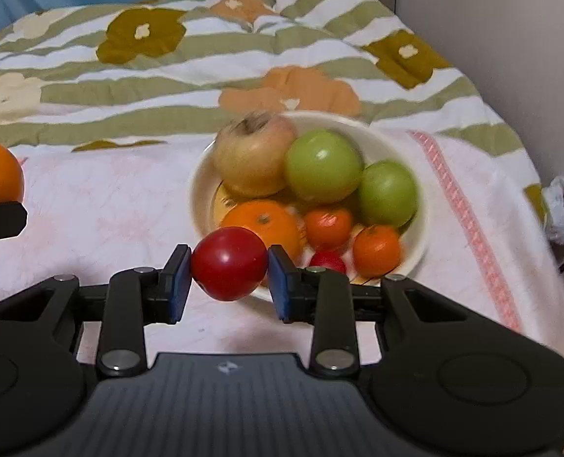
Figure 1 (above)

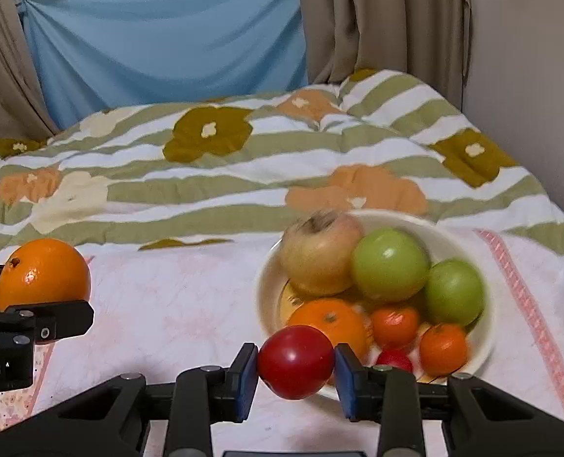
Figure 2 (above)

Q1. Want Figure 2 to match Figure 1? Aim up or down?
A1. down

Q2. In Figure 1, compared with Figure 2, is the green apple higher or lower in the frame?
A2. higher

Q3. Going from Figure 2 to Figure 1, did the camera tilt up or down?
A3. down

